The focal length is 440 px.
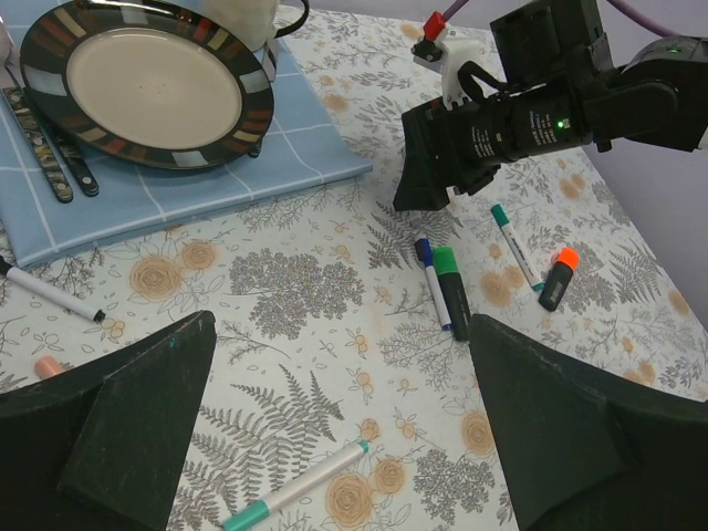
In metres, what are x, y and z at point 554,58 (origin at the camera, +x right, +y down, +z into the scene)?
(0.157, -0.158, 0.322)

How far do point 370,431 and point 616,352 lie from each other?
1.220ft

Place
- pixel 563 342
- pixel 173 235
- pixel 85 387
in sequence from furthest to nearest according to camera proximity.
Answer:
pixel 563 342, pixel 173 235, pixel 85 387

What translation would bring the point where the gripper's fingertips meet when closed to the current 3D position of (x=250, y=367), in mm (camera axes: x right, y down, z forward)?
(-76, 62, 205)

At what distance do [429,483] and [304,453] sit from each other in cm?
11.6

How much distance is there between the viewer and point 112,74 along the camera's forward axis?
1.354 ft

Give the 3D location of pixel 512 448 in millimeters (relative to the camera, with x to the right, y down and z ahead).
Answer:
(43, 46, 111)

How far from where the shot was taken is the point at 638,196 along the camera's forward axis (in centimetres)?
72.9

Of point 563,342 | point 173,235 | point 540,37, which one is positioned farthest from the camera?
point 563,342

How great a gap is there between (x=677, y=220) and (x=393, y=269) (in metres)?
0.543

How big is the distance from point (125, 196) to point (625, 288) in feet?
2.128

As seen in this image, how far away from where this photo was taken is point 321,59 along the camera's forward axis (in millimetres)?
572

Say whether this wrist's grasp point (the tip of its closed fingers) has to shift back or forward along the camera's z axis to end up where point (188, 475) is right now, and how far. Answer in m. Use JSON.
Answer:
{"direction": "forward", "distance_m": 0.154}

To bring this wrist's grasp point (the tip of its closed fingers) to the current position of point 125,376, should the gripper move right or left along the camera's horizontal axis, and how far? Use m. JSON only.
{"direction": "left", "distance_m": 0.044}

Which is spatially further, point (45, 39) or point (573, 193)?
point (573, 193)

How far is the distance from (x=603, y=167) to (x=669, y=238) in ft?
0.526

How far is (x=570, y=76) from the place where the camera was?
32.0 centimetres

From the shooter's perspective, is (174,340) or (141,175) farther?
(141,175)

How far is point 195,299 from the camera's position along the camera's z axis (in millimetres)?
362

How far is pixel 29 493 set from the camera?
6.4 centimetres

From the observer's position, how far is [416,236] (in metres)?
0.497

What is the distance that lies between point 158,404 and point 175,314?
10.29 inches

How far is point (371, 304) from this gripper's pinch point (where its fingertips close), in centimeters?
28.3

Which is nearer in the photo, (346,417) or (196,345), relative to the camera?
(196,345)

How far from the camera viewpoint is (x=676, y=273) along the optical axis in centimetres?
69.8

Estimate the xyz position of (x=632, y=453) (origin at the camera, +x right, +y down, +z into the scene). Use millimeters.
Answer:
(43, 28, 65)

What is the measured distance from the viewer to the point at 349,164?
0.484m
